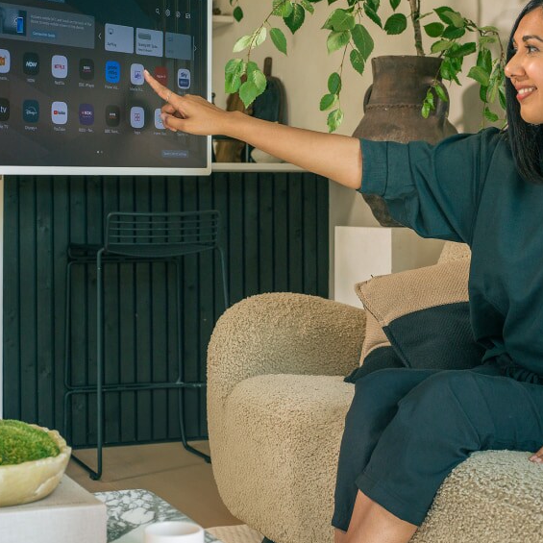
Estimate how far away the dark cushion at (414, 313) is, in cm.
227.0
